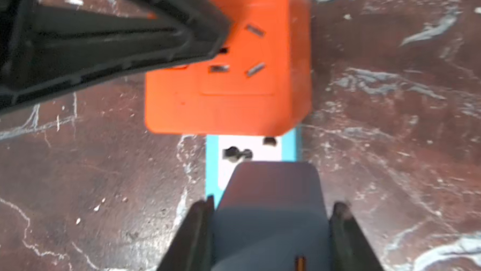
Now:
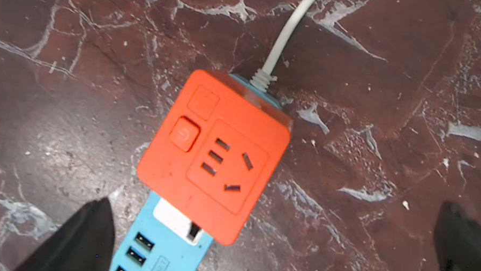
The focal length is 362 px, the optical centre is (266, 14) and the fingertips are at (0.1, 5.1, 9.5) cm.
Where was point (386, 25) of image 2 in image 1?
out of view
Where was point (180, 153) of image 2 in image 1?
[180, 74]
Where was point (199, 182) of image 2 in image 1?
[216, 89]
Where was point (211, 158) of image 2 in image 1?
[214, 57]
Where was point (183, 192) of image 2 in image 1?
[206, 111]
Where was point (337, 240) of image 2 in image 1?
[431, 95]
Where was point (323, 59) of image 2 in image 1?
out of view
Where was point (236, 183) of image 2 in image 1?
[256, 62]
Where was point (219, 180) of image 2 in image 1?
[236, 71]
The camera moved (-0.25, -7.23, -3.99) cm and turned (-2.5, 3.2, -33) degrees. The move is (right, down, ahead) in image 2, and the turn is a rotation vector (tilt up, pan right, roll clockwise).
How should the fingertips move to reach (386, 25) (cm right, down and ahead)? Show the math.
Match in image 1: out of view, so can't triangulate
Estimated depth: about 27.6 cm
Right of the camera = (x - centre x) * depth / focal length = (386 - 266) * 27.6 / 362 = 9.1 cm
Down from the camera = (y - centre y) * depth / focal length = (25 - 14) * 27.6 / 362 = 0.8 cm
Offset = (right, down, depth) - fingertips = (9.1, 0.8, 27.6) - (0.1, 5.1, 9.5) = (9.0, -4.3, 18.1) cm
Between the fingers? no
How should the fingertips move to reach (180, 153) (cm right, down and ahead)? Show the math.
Match in image 1: (180, 74)
Lens distortion: small
Without the rotation = (180, 74) rotated by (2.5, -3.2, 33) degrees = (145, -3)
Shift in y = -3 - 153 = -156 px
Pixels from centre = -3 - 14 = -17 px
Depth = (focal length * move down - pixels from centre * move ahead) / shift = (362 * (-7.23) - (-17) * (-3.99)) / (-156) = (-2617.26 - 67.83) / (-156) = -2685.09 / (-156) = 17.2 cm
Right of the camera: about -4.1 cm
Down from the camera: about 6.2 cm
Offset = (right, down, depth) - fingertips = (-4.1, 6.2, 17.2) - (0.1, 5.1, 9.5) = (-4.2, 1.1, 7.7) cm
Between the fingers? no
